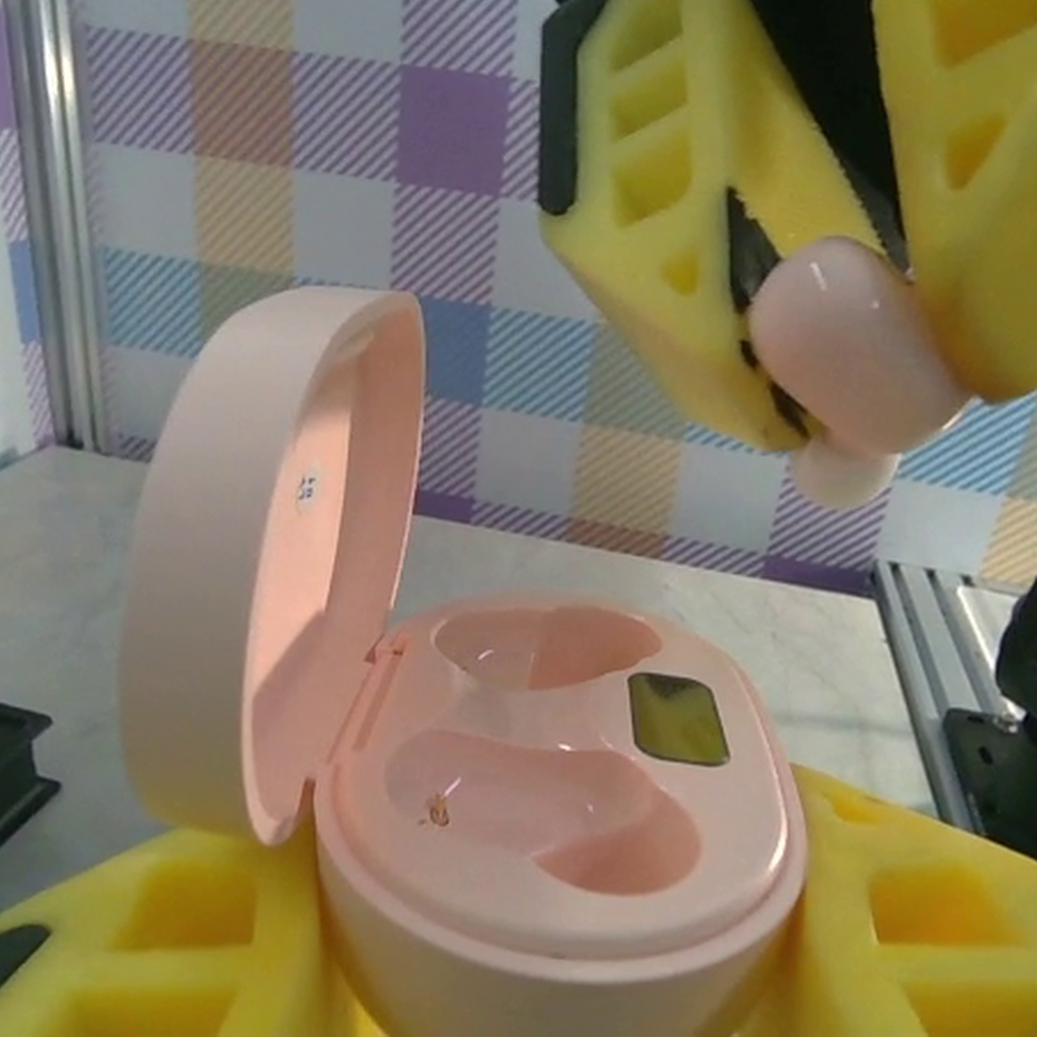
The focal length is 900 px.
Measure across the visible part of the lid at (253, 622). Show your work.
Physical span ≈ 4.0 cm
Edge pixels: (216, 828), (314, 288)
Span in the image = √((314 − 216)² + (828 − 288)²) = 549 px
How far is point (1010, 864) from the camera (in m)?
0.068
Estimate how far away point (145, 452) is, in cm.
85.3
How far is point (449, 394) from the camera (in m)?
0.780
